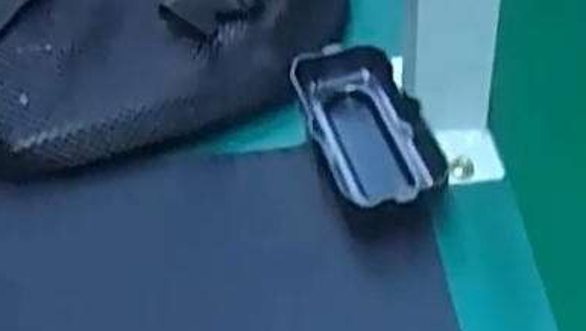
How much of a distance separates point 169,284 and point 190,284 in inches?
0.44

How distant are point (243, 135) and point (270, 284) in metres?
0.08

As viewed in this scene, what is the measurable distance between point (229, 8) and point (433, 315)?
0.20m

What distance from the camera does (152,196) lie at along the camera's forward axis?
19.37 inches

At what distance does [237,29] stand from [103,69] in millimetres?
73

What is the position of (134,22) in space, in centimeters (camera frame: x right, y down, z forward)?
(-8.4, -7.6, 51.1)

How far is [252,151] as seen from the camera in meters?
0.50

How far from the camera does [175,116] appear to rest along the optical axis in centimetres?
50.2

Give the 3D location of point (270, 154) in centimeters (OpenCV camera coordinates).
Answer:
(-1.1, -0.6, 49.2)

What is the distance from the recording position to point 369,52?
1.683 feet

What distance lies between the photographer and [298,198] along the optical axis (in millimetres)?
478

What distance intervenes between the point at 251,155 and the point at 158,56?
0.07m

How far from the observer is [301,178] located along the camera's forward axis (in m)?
0.48

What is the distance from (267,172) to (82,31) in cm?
12.7

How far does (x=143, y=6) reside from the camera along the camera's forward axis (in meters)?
0.51

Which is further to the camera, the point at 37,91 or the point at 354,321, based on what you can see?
the point at 37,91

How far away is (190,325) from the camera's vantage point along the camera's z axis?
1.608 feet

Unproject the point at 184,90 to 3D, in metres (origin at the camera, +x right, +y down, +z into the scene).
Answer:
(-0.056, -0.039, 0.502)

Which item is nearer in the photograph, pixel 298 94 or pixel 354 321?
pixel 354 321

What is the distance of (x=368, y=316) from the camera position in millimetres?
444
